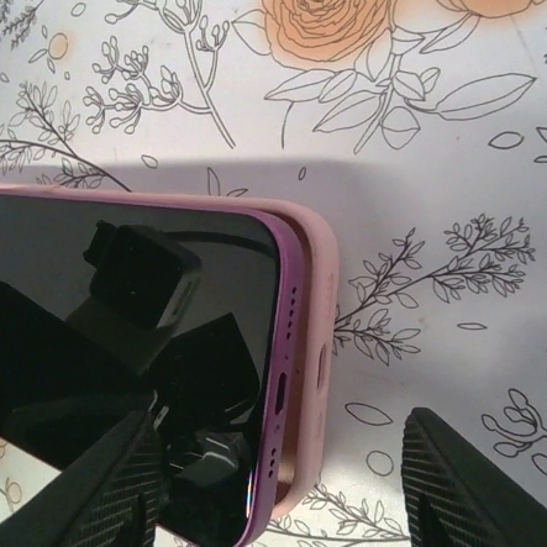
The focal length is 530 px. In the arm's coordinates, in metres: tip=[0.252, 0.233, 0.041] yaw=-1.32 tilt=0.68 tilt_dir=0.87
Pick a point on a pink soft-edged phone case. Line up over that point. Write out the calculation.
Pink soft-edged phone case: at (175, 201)
Where the gripper would land: (349, 410)
Error right in the picture ≈ -0.036 m
Error up in the picture ≈ 0.050 m
Picture right, in the arm's axes = (cos(yaw), sin(yaw)) = (cos(-1.32), sin(-1.32)) = (0.248, -0.969)
Picture up, in the arm's axes = (-sin(yaw), cos(yaw)) = (0.969, 0.248)
Move = error right × picture right + error up × picture up = -0.036 × (0.248, -0.969) + 0.050 × (0.969, 0.248) = (0.040, 0.047) m
New position = tip + move = (0.252, 0.233) + (0.040, 0.047) = (0.292, 0.280) m
Length of the move = √(0.040² + 0.047²) = 0.062 m
Lined up before the move (within 0.02 m)? 0.062 ≥ 0.02, so no
